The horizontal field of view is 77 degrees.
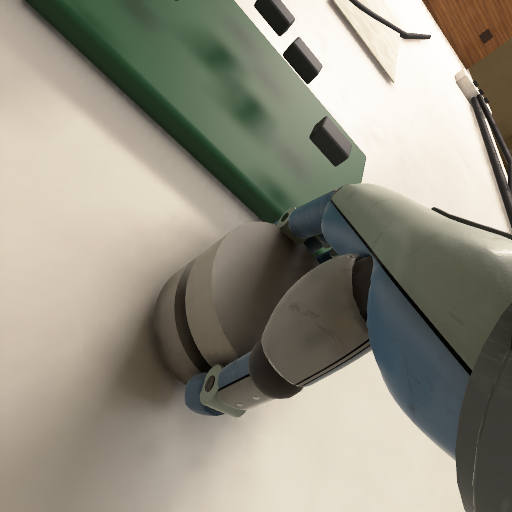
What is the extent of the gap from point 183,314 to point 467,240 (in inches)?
4.19

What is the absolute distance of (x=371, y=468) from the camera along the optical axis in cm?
20.2

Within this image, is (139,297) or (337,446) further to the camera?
(337,446)

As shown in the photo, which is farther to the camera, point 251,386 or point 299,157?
point 299,157

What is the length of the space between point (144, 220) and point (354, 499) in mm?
198

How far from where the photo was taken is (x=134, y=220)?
0.163m

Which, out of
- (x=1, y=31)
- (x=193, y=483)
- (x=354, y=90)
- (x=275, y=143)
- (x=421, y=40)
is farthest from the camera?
(x=421, y=40)

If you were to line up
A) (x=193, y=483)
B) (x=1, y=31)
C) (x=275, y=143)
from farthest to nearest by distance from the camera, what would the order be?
(x=275, y=143) → (x=1, y=31) → (x=193, y=483)

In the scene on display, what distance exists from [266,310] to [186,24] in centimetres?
21.7

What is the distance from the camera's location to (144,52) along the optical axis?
0.616 feet

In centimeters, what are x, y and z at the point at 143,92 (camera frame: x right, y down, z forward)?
(-6.5, -9.4, 18.3)

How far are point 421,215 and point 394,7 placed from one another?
1.321 m

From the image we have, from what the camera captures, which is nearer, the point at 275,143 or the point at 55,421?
the point at 55,421

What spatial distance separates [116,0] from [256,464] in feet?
0.881

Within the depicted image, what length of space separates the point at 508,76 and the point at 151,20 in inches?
193.16

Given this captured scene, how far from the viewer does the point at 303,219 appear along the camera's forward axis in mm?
135

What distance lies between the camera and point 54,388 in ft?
0.384

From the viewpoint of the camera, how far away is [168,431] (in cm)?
13.6

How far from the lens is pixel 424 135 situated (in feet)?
2.080

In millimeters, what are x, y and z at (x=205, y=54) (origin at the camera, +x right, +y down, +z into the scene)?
(-36, -143, 227)

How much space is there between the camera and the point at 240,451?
0.500ft

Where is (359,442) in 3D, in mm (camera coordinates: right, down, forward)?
(66, 119, 204)

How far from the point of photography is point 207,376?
0.118m
